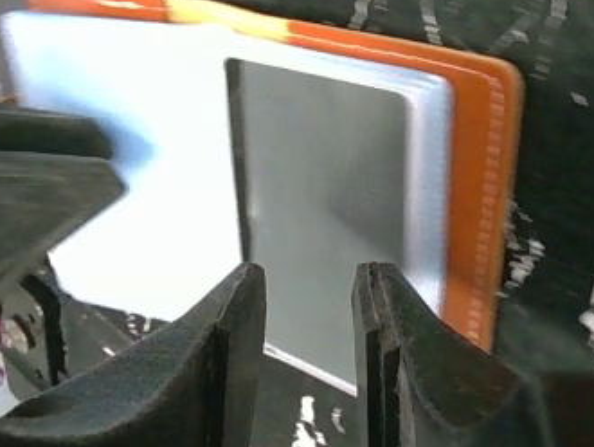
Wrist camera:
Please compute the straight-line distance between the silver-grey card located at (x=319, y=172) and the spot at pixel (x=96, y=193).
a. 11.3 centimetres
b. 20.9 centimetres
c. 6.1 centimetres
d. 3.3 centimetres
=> c
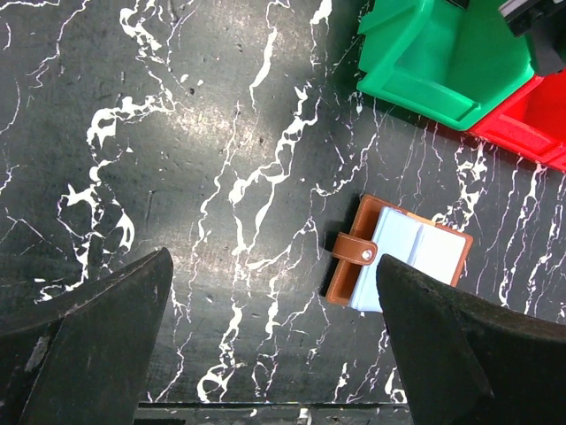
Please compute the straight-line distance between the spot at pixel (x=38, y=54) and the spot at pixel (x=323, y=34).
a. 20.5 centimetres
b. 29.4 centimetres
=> a
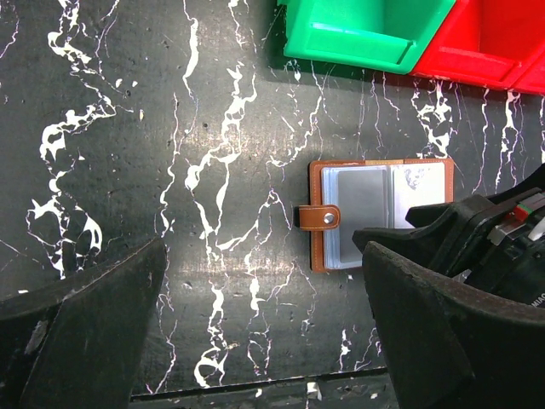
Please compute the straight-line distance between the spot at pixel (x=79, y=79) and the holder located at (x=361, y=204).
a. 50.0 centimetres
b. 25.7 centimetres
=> b
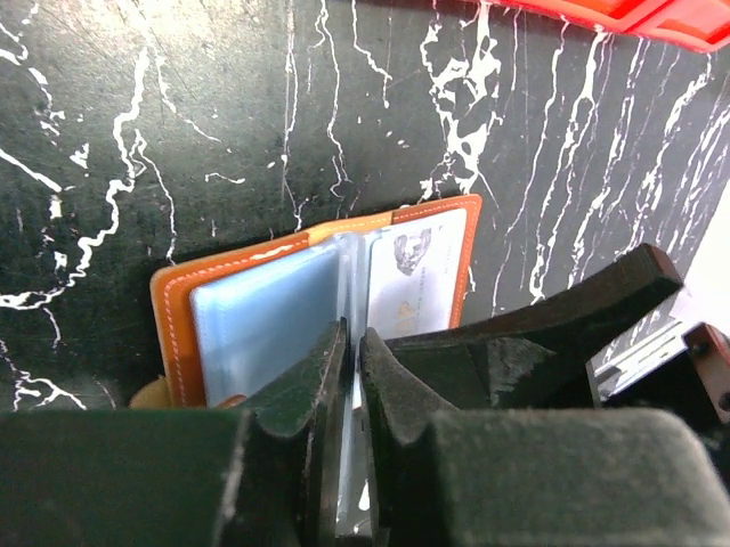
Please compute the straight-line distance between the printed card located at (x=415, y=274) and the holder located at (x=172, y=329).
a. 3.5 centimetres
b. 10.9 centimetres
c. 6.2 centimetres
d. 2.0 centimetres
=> b
